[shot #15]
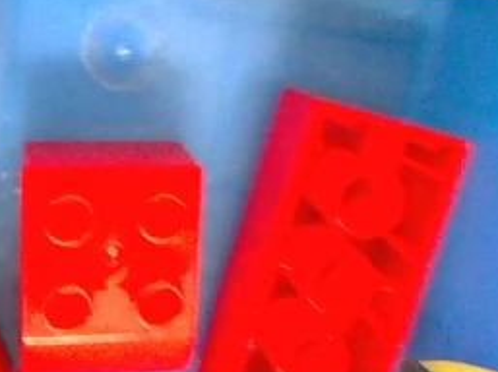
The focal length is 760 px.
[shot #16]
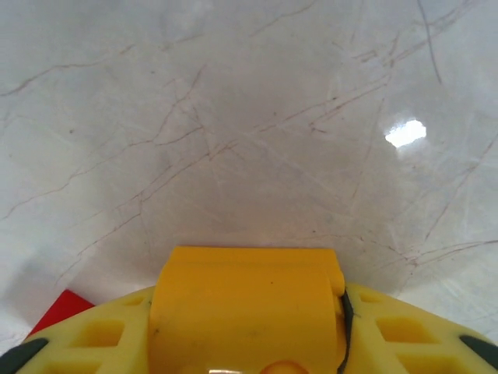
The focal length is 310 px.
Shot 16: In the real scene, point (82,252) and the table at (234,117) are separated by 67 millimeters, point to point.
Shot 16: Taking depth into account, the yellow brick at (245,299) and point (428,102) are 60 millimeters apart.
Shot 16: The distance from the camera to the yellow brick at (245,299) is 70 millimeters.
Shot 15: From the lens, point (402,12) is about 156 millimeters away.
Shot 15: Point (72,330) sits 137 millimeters from the camera.
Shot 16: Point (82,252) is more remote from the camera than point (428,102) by 30 millimeters.
